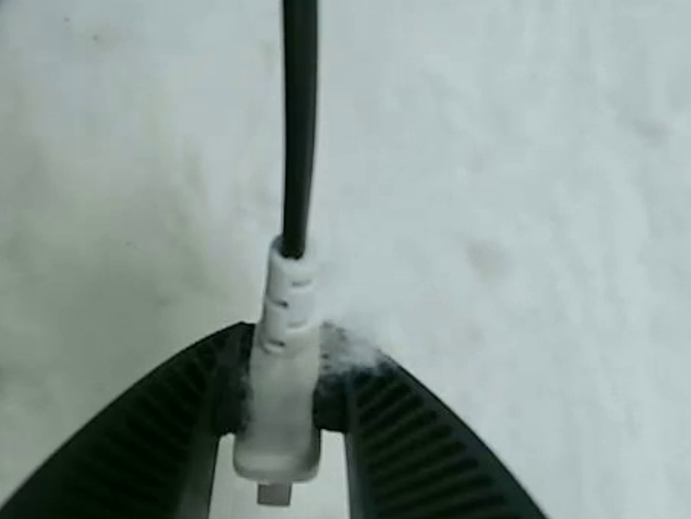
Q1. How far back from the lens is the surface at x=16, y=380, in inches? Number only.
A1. 6.4

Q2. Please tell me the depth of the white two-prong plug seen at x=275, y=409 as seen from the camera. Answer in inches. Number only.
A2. 4.8

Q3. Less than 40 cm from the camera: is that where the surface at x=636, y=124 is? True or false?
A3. true

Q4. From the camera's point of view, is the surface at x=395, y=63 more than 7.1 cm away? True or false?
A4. true

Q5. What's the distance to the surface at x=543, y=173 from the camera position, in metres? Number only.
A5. 0.170

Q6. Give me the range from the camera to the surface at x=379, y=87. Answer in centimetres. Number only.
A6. 17.1

